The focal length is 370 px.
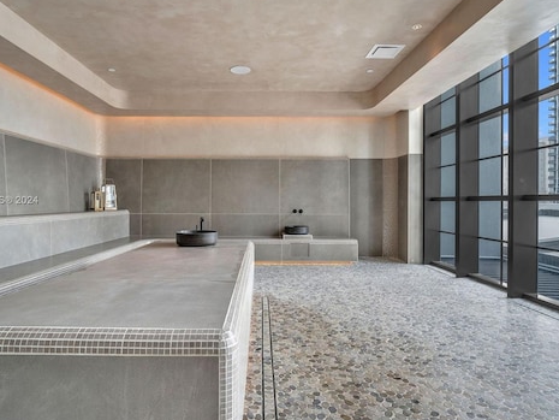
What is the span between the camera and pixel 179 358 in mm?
1219

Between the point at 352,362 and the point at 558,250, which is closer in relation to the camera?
the point at 352,362

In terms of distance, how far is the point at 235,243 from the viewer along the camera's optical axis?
3645 mm

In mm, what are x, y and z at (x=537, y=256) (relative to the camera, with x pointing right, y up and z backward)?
(3121, -563, -4542)

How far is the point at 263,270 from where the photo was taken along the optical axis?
20.3 ft

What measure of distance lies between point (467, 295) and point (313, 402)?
331 cm

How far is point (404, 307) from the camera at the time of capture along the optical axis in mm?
4113

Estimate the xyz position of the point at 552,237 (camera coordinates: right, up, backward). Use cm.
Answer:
(681, -68, -938)

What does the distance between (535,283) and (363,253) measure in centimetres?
332

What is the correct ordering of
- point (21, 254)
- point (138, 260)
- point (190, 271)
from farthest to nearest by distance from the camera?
point (21, 254)
point (138, 260)
point (190, 271)

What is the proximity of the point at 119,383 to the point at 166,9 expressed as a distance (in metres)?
3.75

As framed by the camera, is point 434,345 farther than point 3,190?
No

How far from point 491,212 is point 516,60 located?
6.24 meters

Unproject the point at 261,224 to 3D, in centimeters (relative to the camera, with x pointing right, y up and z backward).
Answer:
(-37, -28, -729)

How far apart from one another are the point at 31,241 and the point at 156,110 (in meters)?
3.47

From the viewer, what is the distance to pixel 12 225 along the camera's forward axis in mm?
3708

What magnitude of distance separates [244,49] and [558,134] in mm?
4880

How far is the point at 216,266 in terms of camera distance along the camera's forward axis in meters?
2.36

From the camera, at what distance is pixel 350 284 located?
5.20 meters

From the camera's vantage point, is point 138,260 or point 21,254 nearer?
point 138,260

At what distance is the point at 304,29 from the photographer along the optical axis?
4.26 metres

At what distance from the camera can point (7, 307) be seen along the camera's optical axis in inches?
57.8

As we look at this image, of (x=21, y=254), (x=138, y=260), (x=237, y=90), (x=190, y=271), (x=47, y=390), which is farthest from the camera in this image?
(x=237, y=90)
